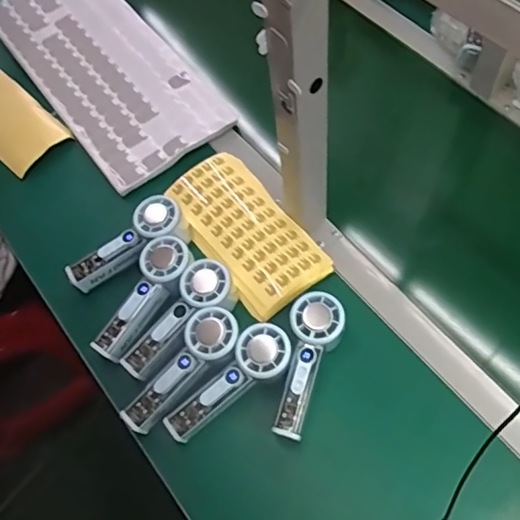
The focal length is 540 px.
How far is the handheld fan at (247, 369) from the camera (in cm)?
57.1
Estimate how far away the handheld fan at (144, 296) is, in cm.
62.2
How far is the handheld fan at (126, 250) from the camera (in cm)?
65.6
